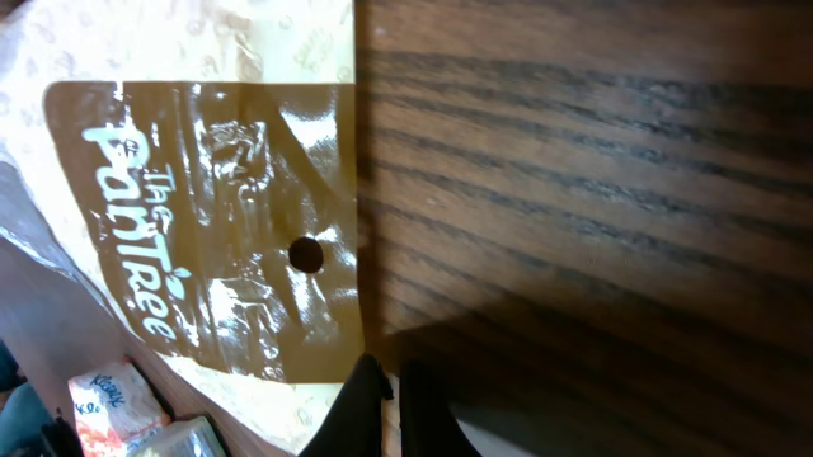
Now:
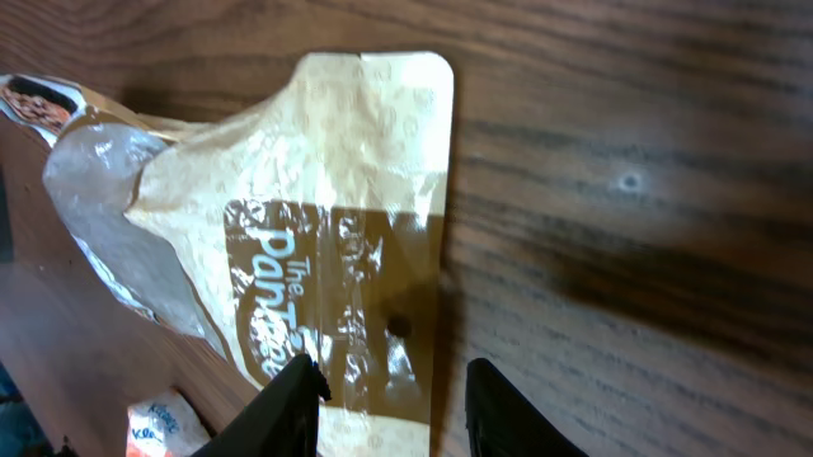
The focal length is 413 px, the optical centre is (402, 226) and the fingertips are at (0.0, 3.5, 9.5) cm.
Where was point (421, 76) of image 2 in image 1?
out of view
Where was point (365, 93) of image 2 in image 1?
out of view
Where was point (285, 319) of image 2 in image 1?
[155, 258]
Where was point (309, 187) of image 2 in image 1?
[151, 54]
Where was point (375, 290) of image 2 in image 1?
[267, 206]
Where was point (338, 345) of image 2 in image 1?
[230, 291]
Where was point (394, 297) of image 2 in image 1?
[295, 215]
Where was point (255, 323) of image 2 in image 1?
[122, 267]
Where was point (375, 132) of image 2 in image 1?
out of view
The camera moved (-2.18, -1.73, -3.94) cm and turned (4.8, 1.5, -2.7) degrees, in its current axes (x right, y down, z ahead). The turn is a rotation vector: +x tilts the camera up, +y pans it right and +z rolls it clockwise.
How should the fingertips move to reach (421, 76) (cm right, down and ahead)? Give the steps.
Same point in image 1: out of view, so can't triangulate
Depth ~ 11.3 cm
Right of the camera = (x - centre x) * depth / focal length = (421 - 402) * 11.3 / 413 = 0.5 cm
Down from the camera = (y - centre y) * depth / focal length = (76 - 226) * 11.3 / 413 = -4.1 cm
From the fingertips = (right, down, depth) - fingertips = (0.5, -4.1, 11.3) - (0.0, 3.5, 9.5) = (0.5, -7.6, 1.8) cm
Would the fingertips close on that exact spot? no
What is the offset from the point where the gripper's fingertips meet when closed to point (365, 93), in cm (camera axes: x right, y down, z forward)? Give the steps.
Same point in image 1: out of view, so can't triangulate
Depth ~ 11.7 cm
Right of the camera = (x - centre x) * depth / focal length = (365 - 402) * 11.7 / 413 = -1.0 cm
Down from the camera = (y - centre y) * depth / focal length = (93 - 226) * 11.7 / 413 = -3.8 cm
From the fingertips = (right, down, depth) - fingertips = (-1.0, -3.8, 11.7) - (0.0, 3.5, 9.5) = (-1.0, -7.3, 2.2) cm
Would the fingertips close on that exact spot? no
